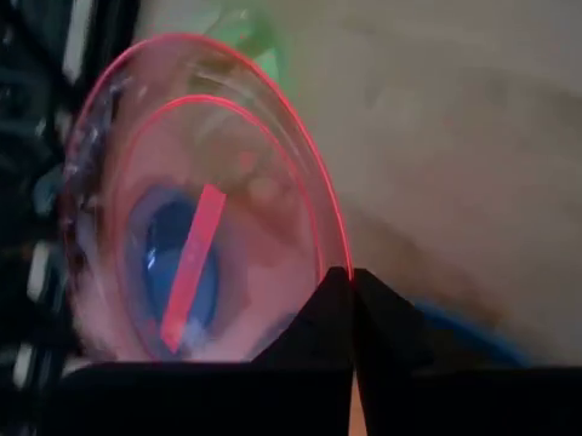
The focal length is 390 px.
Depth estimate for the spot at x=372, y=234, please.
approximately 22.7 cm
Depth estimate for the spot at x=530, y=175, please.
approximately 16.9 cm
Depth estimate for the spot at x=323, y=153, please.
approximately 25.5 cm
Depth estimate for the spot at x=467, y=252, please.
approximately 18.9 cm
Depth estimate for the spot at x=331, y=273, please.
approximately 9.9 cm
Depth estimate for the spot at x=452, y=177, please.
approximately 19.5 cm
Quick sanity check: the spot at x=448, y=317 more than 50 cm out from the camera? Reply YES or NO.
NO
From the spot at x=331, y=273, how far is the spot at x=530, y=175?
approximately 12.5 cm
